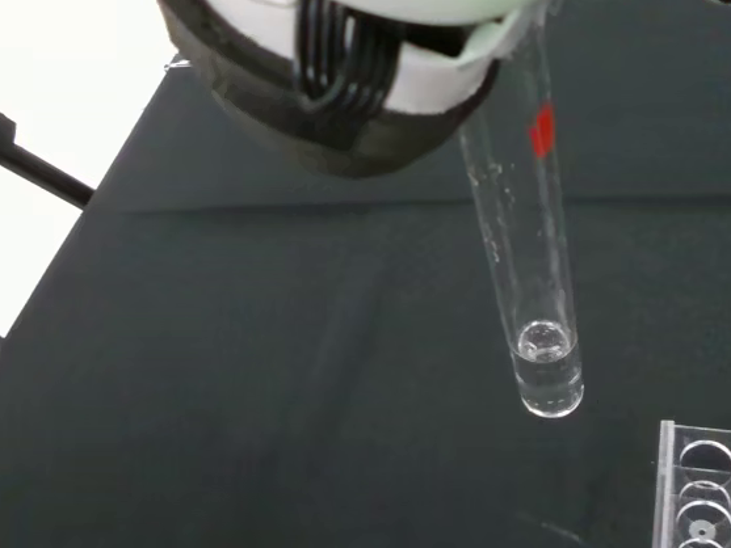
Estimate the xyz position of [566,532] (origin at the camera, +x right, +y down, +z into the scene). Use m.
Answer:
(0.093, 0.120, 0.371)

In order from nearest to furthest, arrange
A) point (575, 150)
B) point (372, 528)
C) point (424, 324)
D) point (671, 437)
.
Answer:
point (671, 437)
point (372, 528)
point (424, 324)
point (575, 150)

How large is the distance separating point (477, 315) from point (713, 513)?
0.16 metres

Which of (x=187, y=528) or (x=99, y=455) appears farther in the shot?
(x=99, y=455)

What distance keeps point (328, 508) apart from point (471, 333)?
125mm

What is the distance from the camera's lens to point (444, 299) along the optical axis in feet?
1.56

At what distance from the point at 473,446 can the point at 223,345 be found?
17.7 centimetres

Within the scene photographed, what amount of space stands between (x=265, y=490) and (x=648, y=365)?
0.693ft

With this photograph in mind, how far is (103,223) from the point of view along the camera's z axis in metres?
0.62

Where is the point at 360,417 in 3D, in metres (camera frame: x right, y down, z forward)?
(-0.003, 0.080, 0.442)

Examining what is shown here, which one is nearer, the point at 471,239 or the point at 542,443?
the point at 542,443

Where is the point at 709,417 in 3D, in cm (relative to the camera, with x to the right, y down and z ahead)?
(16.5, 6.9, 38.5)

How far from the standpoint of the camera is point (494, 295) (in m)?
0.47

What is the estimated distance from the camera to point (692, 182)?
0.48m

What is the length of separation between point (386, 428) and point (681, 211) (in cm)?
21.2

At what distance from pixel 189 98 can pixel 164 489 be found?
14.37 inches

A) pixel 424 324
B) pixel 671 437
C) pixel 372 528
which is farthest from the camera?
pixel 424 324

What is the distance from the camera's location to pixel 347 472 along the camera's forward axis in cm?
42.2

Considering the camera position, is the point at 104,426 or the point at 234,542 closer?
the point at 234,542

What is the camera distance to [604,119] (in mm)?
532

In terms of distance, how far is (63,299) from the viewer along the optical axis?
575 mm

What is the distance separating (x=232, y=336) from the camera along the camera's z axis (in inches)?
19.92

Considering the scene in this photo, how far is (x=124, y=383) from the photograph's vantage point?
0.51 m
